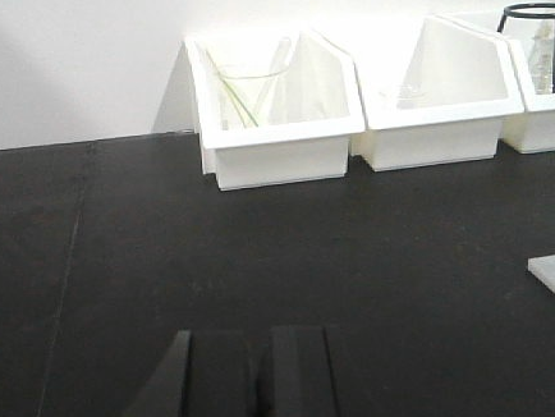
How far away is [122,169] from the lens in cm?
68.8

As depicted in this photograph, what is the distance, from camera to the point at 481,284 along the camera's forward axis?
1.484 ft

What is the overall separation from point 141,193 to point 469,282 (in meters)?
0.329

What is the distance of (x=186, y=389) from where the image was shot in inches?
3.70

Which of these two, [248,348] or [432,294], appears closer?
[248,348]

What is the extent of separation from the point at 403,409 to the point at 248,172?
0.320 meters

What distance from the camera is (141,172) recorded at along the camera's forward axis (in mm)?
678

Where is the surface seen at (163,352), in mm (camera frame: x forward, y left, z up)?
(396, 73, -92)

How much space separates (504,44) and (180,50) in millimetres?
366

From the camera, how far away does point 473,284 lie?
1.485ft

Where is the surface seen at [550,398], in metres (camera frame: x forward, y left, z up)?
(0.350, -0.149, -0.104)

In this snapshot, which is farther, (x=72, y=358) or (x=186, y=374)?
(x=72, y=358)

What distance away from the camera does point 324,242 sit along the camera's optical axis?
51.7cm

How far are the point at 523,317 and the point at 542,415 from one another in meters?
0.088

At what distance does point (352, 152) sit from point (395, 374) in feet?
1.131

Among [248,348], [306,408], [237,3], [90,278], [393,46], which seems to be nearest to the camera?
[306,408]

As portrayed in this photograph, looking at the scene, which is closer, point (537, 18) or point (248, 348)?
point (248, 348)

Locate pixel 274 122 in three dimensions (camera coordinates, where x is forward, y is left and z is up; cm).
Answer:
(74.1, 0.4, 10.2)

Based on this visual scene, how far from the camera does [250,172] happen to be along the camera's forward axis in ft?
2.011

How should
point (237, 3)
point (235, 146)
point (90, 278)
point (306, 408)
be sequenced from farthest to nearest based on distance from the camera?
1. point (237, 3)
2. point (235, 146)
3. point (90, 278)
4. point (306, 408)

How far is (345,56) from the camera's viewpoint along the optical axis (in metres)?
0.620

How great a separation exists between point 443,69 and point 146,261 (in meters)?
0.443

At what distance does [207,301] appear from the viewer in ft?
1.470
